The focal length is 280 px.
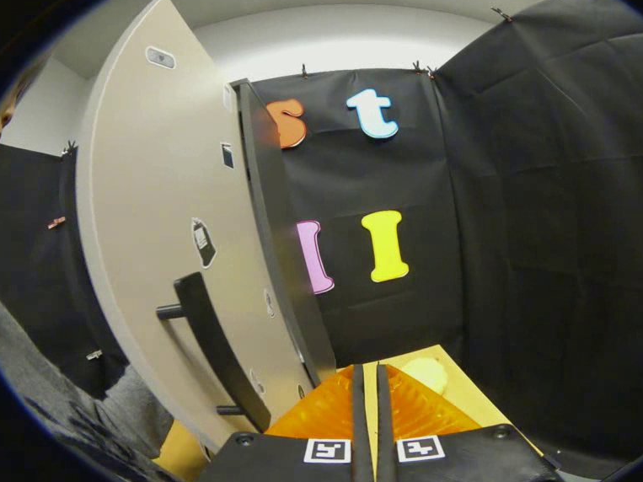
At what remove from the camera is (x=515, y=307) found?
0.76 m

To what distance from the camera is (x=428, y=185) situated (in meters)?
1.01

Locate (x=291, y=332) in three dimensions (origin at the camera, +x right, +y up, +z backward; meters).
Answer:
(-0.058, -0.182, -0.454)

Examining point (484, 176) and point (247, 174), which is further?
point (484, 176)

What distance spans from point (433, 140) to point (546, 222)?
62.1 centimetres

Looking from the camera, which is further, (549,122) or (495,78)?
(495,78)

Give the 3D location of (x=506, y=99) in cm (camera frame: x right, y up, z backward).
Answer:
(60.4, 56.4, -64.2)

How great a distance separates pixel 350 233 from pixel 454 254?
44.7cm

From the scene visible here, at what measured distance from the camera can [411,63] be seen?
101.3 cm

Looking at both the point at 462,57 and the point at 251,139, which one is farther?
the point at 462,57

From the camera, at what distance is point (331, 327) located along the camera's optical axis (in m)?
1.00

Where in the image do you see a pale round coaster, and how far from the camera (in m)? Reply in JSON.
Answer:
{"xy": [428, 373], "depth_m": 0.568}

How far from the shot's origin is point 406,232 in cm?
100.7

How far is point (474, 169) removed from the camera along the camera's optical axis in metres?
0.89

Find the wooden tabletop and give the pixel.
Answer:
(463, 407)

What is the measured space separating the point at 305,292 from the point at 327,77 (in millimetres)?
1025

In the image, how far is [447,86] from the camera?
0.92 metres

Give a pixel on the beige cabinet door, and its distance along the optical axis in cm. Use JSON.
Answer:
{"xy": [158, 229], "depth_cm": 17.3}

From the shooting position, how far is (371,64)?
1012 millimetres

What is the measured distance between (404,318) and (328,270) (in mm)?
387
